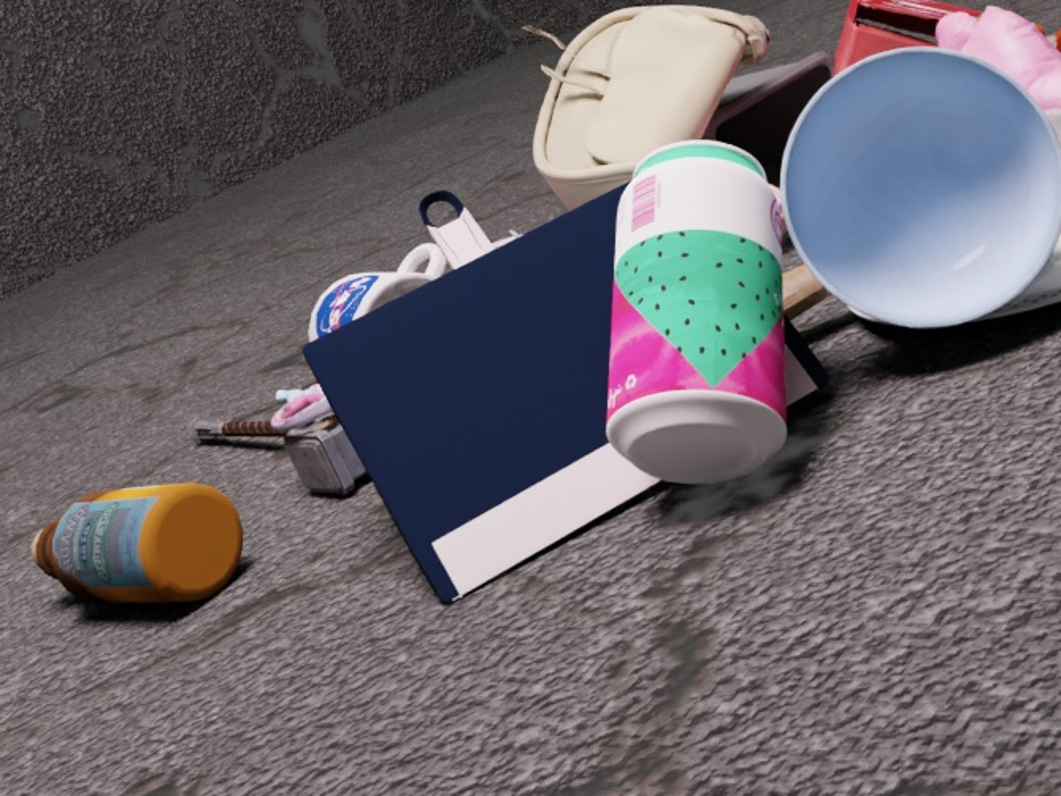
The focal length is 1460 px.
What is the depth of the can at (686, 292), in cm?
75.1
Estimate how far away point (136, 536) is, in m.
0.85
